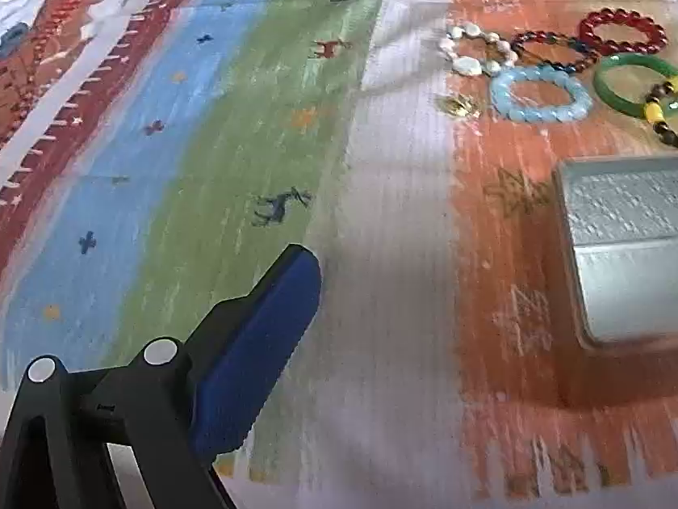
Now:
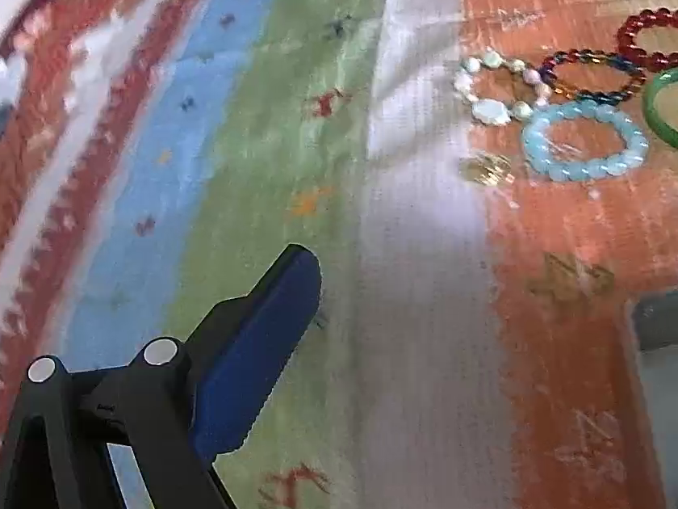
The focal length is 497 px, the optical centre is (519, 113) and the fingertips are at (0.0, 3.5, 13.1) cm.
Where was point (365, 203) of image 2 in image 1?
[354, 120]
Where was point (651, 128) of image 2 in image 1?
[598, 93]
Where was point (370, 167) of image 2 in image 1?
[363, 96]
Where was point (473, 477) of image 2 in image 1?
[418, 332]
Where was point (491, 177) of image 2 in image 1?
[461, 110]
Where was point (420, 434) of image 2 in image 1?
[376, 292]
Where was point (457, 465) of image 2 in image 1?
[406, 319]
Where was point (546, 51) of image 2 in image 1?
[518, 30]
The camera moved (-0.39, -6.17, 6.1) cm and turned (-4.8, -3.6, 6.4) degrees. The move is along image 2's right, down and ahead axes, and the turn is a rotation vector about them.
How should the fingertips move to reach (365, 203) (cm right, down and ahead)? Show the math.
In image 1: (354, 120)
Lens distortion: small
Corrected for the turn = (354, 120) rotated by (4.8, 3.6, -6.4) degrees = (387, 95)
Shift in y = 95 - 203 = -108 px
Pixels from centre = 95 - 113 = -18 px
Depth = (focal length × move down - pixels from centre × move ahead) / shift = (497 × (-6.17) - (-18) × 6.1) / (-108) = (-3066.49 - (-109.8)) / (-108) = -2956.69 / (-108) = 27.4 cm
Right of the camera ≈ -8.9 cm
Down from the camera ≈ 5.2 cm
Offset = (right, down, depth) - fingertips = (-8.9, 5.2, 27.4) - (0.0, 3.5, 13.1) = (-8.9, 1.7, 14.3) cm
Is that point where the fingertips would close? no
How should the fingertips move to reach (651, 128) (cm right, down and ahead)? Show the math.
In image 1: (598, 93)
Lens distortion: small
Corrected for the turn = (598, 93) rotated by (4.8, 3.6, -6.4) degrees = (626, 40)
Shift in y = 40 - 128 = -88 px
Pixels from centre = 40 - 113 = -73 px
Depth = (focal length × move down - pixels from centre × move ahead) / shift = (497 × (-6.17) - (-73) × 6.1) / (-88) = (-3066.49 - (-445.3)) / (-88) = -2621.19 / (-88) = 29.8 cm
Right of the camera ≈ 8.1 cm
Down from the camera ≈ 0.9 cm
Offset = (right, down, depth) - fingertips = (8.1, 0.9, 29.8) - (0.0, 3.5, 13.1) = (8.1, -2.6, 16.7) cm
Is that point where the fingertips would close? no
